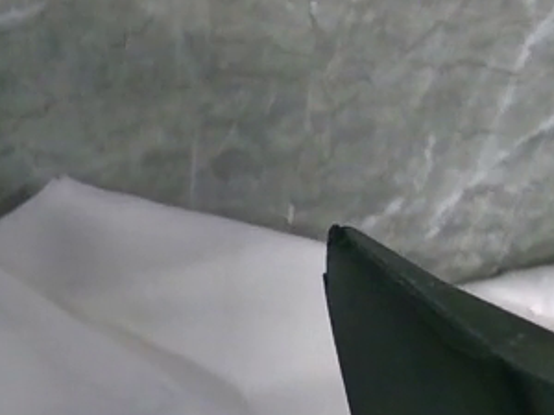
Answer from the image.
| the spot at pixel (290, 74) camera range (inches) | 8.8 |
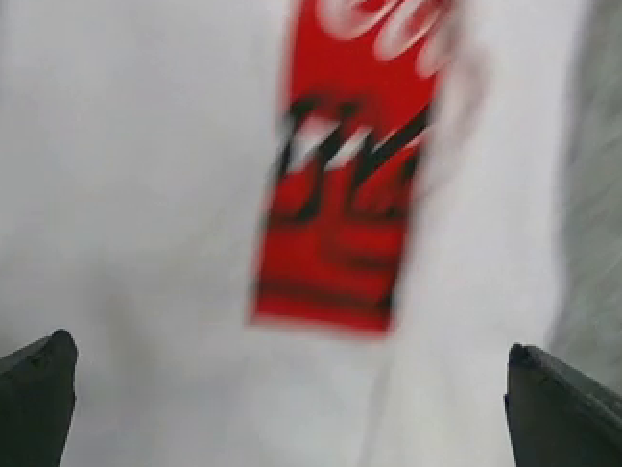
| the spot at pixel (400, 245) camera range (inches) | 12.9 |
